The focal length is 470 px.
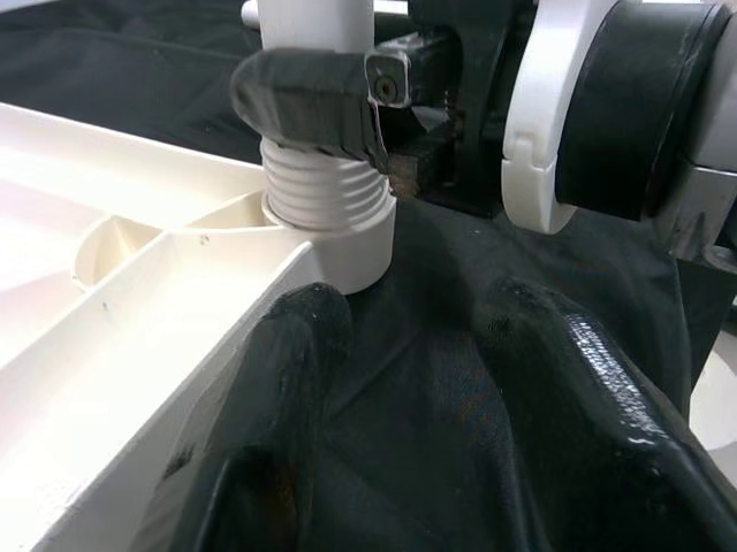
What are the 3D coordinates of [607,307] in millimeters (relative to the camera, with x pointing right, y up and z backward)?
(109, -15, -217)

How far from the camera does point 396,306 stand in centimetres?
21.0

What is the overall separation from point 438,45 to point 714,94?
0.175ft

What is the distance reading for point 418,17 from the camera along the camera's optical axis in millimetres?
103

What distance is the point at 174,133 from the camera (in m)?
0.312

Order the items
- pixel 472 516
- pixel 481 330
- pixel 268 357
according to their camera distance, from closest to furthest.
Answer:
pixel 268 357 < pixel 481 330 < pixel 472 516

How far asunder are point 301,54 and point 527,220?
0.237 ft

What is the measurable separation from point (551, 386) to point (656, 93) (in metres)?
0.063

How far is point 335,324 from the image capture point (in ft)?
0.297

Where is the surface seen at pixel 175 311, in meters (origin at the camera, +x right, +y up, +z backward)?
(-0.077, -0.014, -0.184)

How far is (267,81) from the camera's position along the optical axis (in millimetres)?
128

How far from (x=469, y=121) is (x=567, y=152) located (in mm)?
22

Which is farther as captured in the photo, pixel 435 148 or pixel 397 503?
pixel 397 503

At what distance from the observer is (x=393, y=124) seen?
0.110m

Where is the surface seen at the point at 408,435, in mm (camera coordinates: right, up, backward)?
(13, -57, -167)

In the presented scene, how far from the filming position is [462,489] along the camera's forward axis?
0.499ft

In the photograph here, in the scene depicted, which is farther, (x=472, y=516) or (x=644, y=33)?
(x=472, y=516)

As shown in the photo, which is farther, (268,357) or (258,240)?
(258,240)

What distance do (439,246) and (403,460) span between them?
0.384 feet

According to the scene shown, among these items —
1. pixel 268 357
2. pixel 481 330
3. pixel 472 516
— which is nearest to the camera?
pixel 268 357

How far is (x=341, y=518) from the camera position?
0.147 metres

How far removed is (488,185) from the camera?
0.362 ft

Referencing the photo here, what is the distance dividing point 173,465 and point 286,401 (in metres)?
0.016
